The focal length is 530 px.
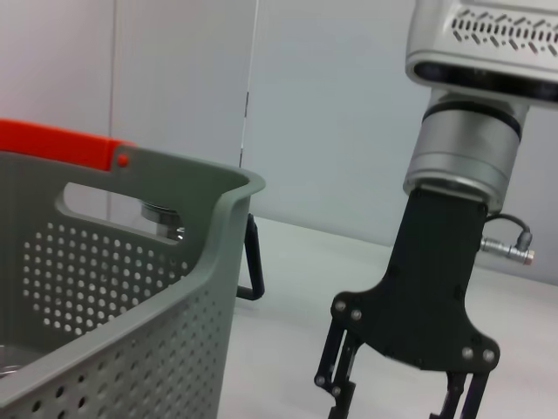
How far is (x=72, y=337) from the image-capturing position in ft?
1.39

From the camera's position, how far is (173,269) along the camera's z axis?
376 mm

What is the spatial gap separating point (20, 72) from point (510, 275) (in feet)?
2.31

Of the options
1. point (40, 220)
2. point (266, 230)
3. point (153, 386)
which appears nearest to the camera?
point (153, 386)

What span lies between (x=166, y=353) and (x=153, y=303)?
1.43 inches

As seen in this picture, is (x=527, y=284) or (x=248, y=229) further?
(x=527, y=284)

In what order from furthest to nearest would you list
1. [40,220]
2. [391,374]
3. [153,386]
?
[391,374], [40,220], [153,386]

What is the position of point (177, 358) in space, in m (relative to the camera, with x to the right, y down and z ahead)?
(-0.047, 0.071, 0.261)

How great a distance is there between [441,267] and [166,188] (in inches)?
7.38

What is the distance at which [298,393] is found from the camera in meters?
0.44

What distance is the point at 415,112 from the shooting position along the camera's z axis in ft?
2.67

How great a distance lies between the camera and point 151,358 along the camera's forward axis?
0.24 meters

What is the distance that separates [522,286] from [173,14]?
593mm

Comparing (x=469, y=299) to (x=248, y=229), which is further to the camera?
(x=469, y=299)

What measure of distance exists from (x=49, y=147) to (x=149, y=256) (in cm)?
11.3

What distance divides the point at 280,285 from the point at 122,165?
319 mm

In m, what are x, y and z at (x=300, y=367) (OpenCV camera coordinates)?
(0.025, 0.140, 0.479)

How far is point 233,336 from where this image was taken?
0.52 metres

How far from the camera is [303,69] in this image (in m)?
0.86

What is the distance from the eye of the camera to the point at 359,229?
88.4 centimetres

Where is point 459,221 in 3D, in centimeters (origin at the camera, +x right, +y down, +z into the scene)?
(10.3, 0.5, 29.7)

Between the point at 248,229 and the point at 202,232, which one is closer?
the point at 202,232

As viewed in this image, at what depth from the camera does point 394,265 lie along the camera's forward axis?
30.5cm
